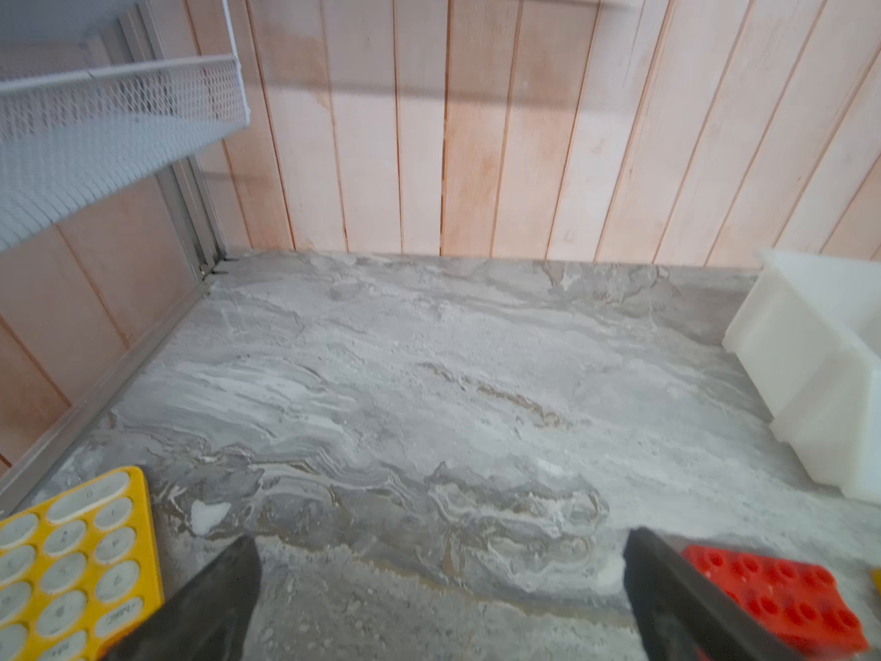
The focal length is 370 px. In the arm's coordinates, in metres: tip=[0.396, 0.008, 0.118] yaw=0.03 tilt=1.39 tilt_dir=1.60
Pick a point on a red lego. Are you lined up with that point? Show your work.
Red lego: pixel (771, 595)
Where the gripper would land if lowered straight down: below the picture
Error right in the picture ≈ 0.154 m
Error up in the picture ≈ 0.024 m
Picture right, in the arm's axes = (cos(yaw), sin(yaw)) = (cos(0.03), sin(0.03)) = (1.000, 0.030)
Picture up, in the arm's axes = (-sin(yaw), cos(yaw)) = (-0.030, 1.000)
Move = error right * picture right + error up * picture up = 0.154 * (1.000, 0.030) + 0.024 * (-0.030, 1.000) = (0.153, 0.029) m
Goal = tip + move = (0.396, 0.008) + (0.153, 0.029) = (0.549, 0.037) m
Length of the move = sqrt(0.153^2 + 0.029^2) = 0.156 m
Lined up (within 0.02 m)? 0.156 >= 0.02, so no
